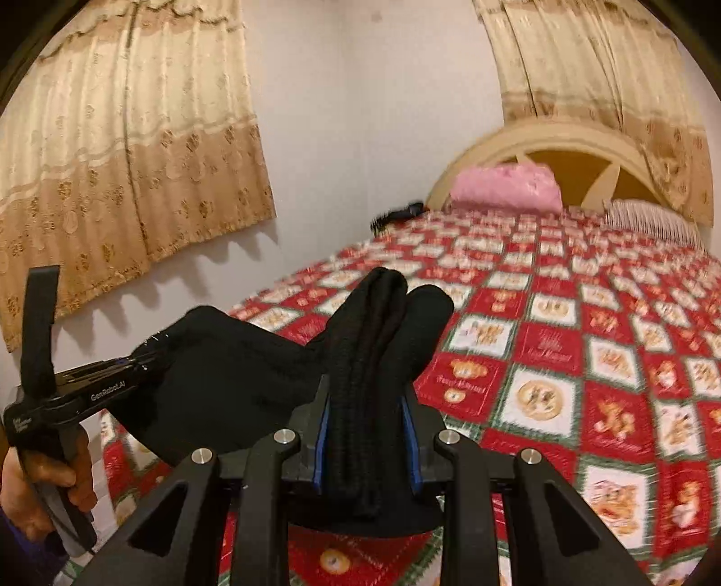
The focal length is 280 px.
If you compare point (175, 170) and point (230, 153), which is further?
point (230, 153)

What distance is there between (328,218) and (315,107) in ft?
2.592

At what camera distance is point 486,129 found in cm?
131.9

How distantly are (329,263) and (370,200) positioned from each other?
1476 millimetres

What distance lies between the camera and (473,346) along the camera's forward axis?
1.058 ft

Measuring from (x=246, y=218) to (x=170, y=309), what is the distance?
1.900ft

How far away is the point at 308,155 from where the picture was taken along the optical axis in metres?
1.507

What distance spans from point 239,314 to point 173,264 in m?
0.835

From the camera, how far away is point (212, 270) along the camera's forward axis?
1.215 metres

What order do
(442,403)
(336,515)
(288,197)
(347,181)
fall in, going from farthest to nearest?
(347,181) → (288,197) → (442,403) → (336,515)

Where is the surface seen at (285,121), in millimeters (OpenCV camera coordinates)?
(-465, -1116, 1309)

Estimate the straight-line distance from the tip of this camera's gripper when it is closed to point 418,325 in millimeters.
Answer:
39

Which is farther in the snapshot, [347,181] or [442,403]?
[347,181]

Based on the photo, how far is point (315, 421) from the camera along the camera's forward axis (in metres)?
0.083

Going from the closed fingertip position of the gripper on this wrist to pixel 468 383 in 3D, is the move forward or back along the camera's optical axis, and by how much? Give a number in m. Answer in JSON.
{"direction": "forward", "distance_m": 0.140}

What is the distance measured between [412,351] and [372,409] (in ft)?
0.115

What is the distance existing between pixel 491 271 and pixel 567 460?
17.32 inches

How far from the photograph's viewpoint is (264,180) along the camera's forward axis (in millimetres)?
1253

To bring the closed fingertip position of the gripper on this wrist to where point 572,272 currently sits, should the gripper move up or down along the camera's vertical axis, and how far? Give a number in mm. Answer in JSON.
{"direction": "up", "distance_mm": 119}

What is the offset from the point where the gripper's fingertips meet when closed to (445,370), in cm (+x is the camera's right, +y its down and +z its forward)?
(9.0, 3.1, 16.7)

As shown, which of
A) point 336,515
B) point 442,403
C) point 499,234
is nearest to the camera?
point 336,515

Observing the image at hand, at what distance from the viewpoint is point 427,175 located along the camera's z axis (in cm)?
169.1

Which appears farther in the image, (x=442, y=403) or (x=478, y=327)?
(x=478, y=327)

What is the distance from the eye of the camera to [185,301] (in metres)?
1.131

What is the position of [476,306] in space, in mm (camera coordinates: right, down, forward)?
(174, -6, 406)

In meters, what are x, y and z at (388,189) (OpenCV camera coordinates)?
(0.183, -0.894, 1.908)

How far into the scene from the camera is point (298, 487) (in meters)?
0.063
